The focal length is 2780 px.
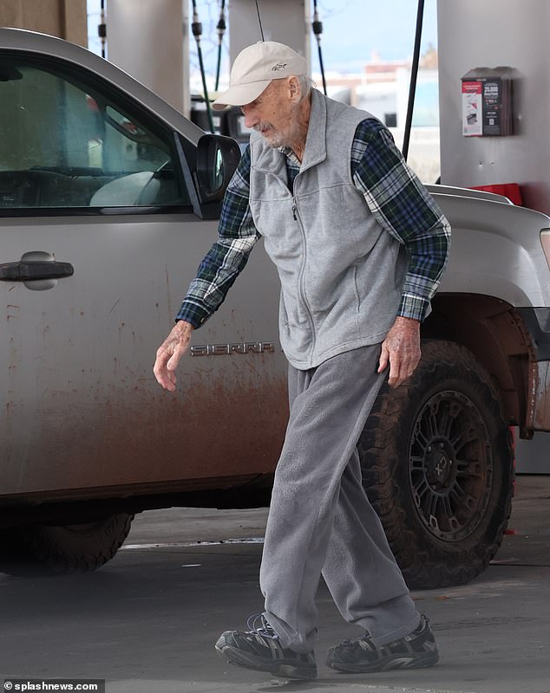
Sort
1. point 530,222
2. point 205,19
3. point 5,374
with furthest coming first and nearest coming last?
point 205,19 > point 530,222 > point 5,374

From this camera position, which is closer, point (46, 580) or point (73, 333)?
point (73, 333)

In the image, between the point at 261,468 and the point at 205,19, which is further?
the point at 205,19

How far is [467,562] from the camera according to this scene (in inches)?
394

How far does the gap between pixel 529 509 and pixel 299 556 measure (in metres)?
7.36

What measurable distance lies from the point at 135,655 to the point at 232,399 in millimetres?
1416

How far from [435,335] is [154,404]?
196cm

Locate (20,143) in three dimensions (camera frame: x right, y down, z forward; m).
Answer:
(-0.82, -0.65, 8.93)

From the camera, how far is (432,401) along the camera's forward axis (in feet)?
32.3

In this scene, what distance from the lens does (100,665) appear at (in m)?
7.83

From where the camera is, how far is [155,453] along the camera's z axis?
9.07m

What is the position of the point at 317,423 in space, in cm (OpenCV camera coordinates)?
(11, 20, 719)

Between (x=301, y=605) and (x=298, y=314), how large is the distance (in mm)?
777

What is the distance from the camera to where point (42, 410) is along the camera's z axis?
862 centimetres

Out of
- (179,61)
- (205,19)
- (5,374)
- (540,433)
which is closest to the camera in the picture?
(5,374)

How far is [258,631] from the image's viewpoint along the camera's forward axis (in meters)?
7.27

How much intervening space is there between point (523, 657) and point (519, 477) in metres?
8.87

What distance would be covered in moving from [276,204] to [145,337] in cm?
160

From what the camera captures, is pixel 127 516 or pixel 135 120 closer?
pixel 135 120

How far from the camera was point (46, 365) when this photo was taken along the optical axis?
8604 millimetres

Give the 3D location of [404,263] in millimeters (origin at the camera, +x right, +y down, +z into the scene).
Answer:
(348, -223, 7464)

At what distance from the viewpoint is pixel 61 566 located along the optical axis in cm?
1155

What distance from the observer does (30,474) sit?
8.65 m
